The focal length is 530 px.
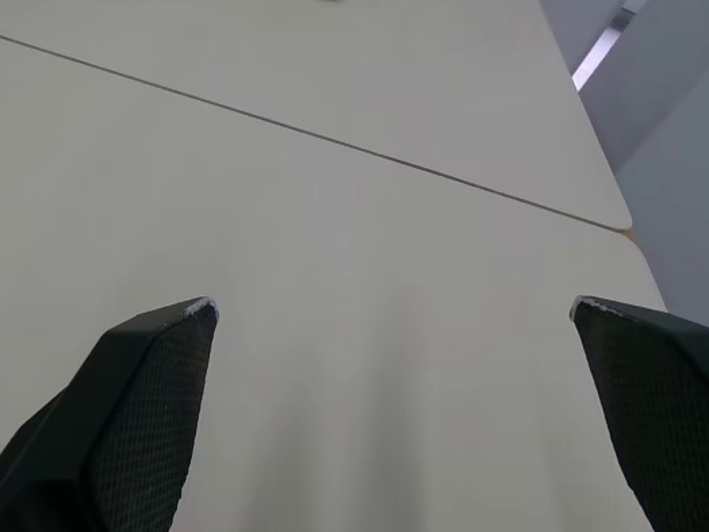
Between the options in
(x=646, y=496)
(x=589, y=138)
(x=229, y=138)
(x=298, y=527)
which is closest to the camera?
(x=646, y=496)

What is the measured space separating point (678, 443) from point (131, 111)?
0.782 ft

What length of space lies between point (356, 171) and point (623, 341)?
189 millimetres

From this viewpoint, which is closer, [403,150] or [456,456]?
[456,456]

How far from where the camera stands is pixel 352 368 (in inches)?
7.25

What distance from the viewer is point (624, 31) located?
85.4cm

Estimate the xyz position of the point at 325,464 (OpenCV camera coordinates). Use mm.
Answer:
(-9, 60, 159)

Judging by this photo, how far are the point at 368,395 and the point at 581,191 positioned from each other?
8.25 inches

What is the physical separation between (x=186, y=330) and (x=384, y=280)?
5.40 inches

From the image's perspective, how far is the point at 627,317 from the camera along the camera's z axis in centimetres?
8.4

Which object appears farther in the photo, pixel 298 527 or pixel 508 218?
pixel 508 218

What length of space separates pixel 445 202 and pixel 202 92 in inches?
5.20

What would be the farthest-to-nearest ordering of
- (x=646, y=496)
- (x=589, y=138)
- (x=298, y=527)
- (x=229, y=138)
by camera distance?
1. (x=589, y=138)
2. (x=229, y=138)
3. (x=298, y=527)
4. (x=646, y=496)

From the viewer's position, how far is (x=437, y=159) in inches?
11.34

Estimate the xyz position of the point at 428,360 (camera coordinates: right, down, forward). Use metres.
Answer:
(0.027, 0.035, 0.196)

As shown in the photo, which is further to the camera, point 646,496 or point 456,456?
point 456,456

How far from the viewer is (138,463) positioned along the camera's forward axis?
0.217 ft

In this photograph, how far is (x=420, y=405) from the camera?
7.20 inches

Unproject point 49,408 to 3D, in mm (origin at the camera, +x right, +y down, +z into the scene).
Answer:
(-37, 17, 64)

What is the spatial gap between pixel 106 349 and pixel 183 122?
0.19 m

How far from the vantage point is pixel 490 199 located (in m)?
0.28

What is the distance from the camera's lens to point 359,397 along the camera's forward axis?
0.18 metres

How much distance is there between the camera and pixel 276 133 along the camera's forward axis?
0.849 feet
